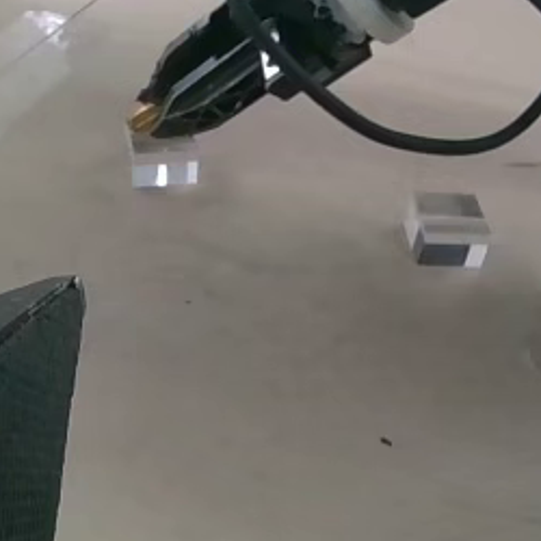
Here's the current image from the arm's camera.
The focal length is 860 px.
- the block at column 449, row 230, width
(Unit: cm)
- 3.3 centimeters
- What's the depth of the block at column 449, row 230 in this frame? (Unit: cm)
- 34.9 centimeters
